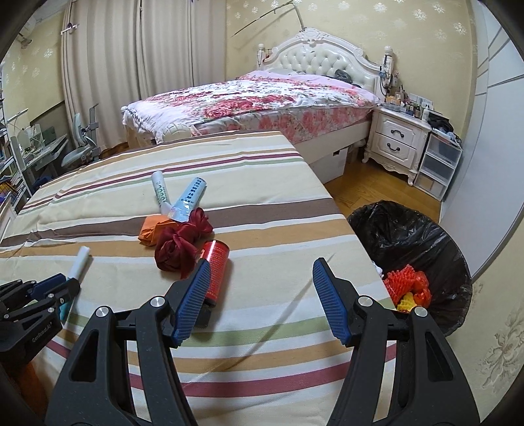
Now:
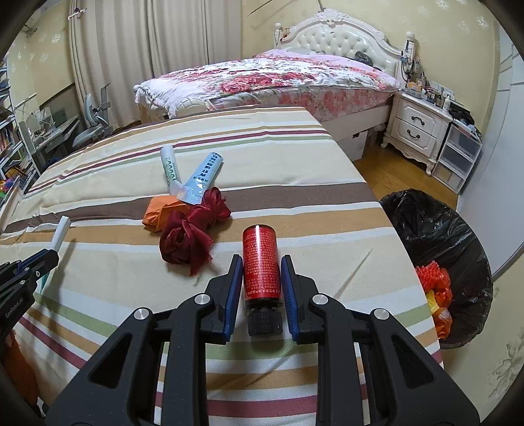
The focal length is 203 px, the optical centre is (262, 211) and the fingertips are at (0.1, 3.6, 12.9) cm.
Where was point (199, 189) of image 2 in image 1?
[186, 210]
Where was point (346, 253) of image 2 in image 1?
[308, 258]
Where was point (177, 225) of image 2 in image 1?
[169, 238]
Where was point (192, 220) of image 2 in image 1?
[181, 234]
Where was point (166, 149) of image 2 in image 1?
[156, 175]
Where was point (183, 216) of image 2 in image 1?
[173, 231]
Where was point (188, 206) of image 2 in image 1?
[177, 223]
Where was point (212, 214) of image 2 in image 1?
[197, 230]
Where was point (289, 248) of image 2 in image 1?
[258, 256]
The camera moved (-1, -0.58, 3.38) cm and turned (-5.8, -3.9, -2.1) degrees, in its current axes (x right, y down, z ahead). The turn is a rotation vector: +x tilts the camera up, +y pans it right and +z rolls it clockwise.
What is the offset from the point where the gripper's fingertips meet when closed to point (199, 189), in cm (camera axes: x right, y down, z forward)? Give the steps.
Match in image 1: (186, 210)
Lens distortion: small
Without the rotation = (186, 210) rotated by (5.8, 3.9, 2.1) degrees = (201, 187)
Parallax in x = 201 - 199 = 2 px, too small to triangulate
Depth by eye ≈ 17.9 cm
Right of the camera ≈ -5.7 cm
Down from the camera ≈ -2.0 cm
From the fingertips = (right, down, depth) - fingertips = (-5.7, -2.0, 17.9) - (0.1, 3.6, 12.9) = (-5.8, -5.6, 5.0) cm
Between the fingers? no
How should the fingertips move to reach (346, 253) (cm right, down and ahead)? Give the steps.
Match in image 1: (308, 258)
Lens distortion: too large to triangulate
Depth by eye ≈ 14.2 cm
Right of the camera ≈ 6.3 cm
Down from the camera ≈ 3.1 cm
From the fingertips = (right, down, depth) - fingertips = (6.3, 3.1, 14.2) - (0.1, 3.6, 12.9) = (6.2, -0.5, 1.3) cm
Between the fingers? no
